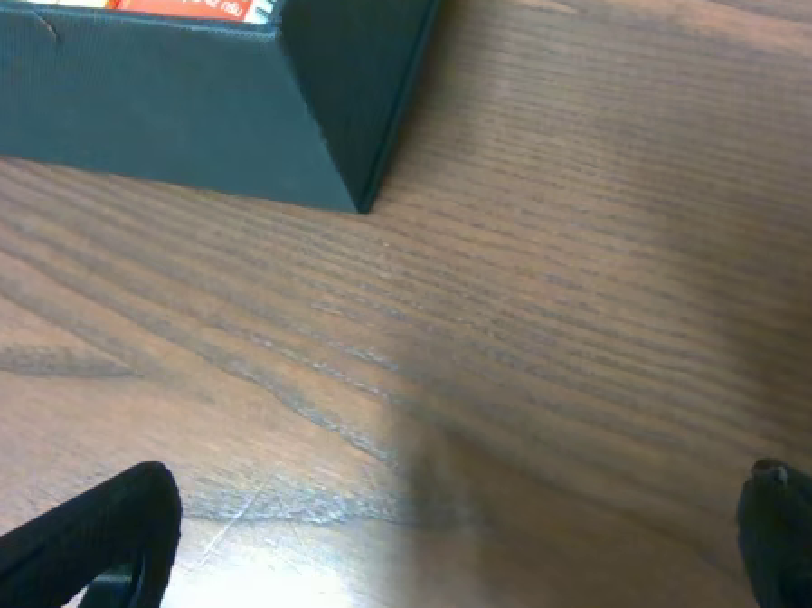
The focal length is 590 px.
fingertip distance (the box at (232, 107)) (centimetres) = 12
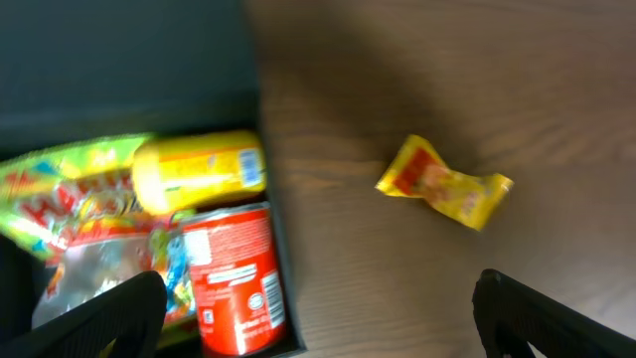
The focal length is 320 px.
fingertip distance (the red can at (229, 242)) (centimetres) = 15
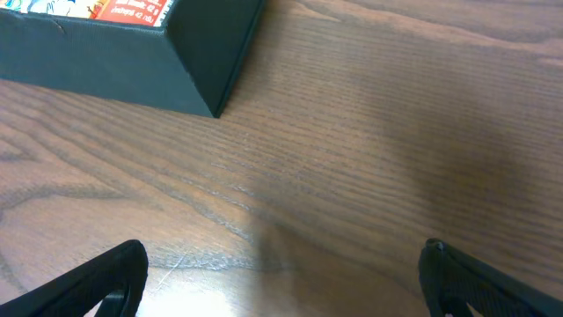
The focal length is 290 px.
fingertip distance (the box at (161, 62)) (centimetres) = 12
